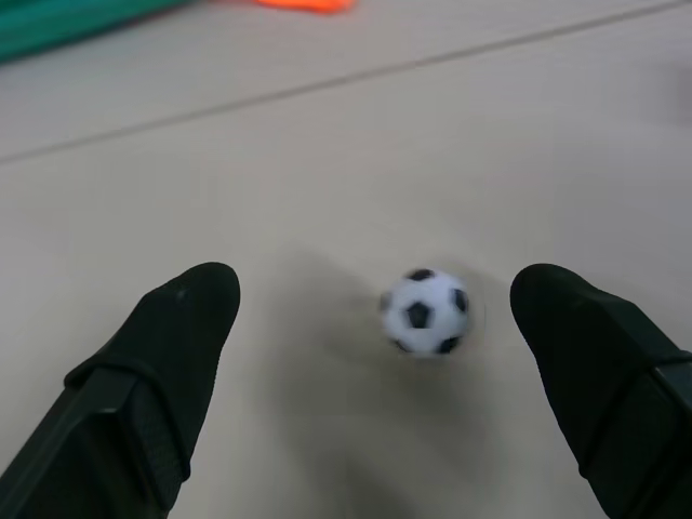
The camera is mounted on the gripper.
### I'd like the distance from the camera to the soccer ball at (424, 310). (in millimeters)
108 mm

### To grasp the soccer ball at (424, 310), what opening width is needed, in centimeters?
2.2 cm

